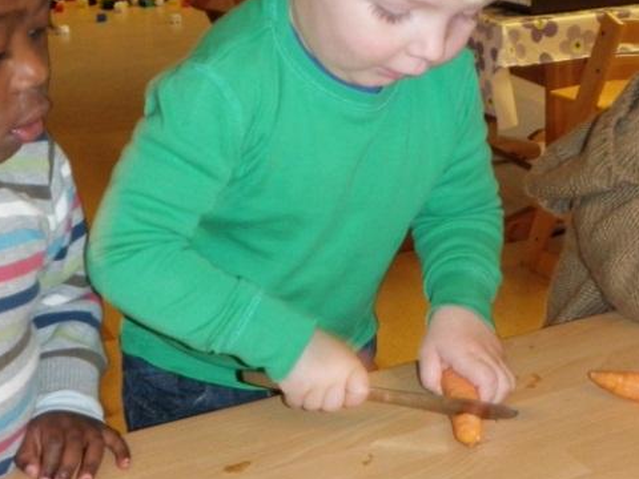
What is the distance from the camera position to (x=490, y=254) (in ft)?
4.01

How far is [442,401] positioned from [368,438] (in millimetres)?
70

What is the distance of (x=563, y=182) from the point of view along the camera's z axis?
1.30 meters

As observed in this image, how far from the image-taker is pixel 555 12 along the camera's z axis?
350 centimetres

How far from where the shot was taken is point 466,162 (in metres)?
1.26

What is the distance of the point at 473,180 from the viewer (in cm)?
127

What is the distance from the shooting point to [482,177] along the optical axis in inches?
50.2

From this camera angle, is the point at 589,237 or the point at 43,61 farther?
the point at 589,237

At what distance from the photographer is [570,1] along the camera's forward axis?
3.51 metres

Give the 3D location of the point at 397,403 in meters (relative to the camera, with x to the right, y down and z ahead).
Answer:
(0.07, 0.14, 1.00)

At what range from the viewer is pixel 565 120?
3582 millimetres

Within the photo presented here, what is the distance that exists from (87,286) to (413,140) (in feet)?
1.18

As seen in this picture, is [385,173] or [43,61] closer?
[43,61]

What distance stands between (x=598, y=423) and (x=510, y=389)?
3.3 inches

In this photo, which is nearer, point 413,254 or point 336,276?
point 336,276

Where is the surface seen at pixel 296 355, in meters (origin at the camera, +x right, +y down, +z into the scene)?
(-0.02, 0.10, 0.99)

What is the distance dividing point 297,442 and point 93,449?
16cm

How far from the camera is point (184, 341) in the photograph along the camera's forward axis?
1032 millimetres

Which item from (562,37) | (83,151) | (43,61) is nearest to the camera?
(43,61)

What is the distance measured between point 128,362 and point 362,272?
320 mm

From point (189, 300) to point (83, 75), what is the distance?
225 inches

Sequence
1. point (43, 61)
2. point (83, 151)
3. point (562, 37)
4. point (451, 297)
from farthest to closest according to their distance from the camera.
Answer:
point (83, 151) → point (562, 37) → point (451, 297) → point (43, 61)

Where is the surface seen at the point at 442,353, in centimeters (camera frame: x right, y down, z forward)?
(11, 10, 105)
